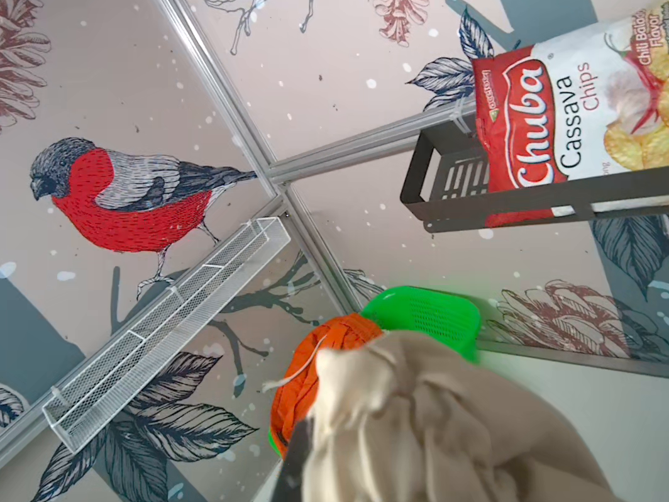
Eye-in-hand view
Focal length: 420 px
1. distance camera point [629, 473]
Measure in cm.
54 cm.
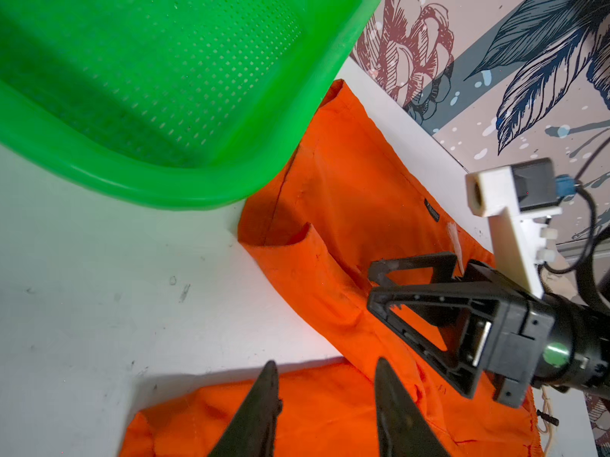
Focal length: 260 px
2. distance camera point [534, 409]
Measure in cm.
36 cm.
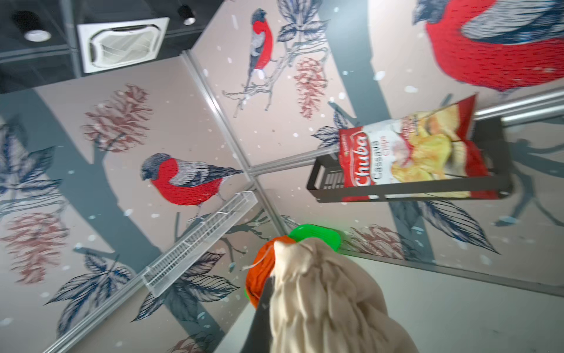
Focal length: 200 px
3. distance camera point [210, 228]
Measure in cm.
75 cm.
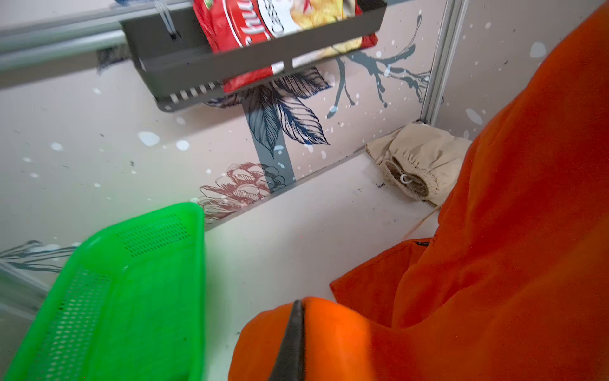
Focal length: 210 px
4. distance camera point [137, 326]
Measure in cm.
40 cm.
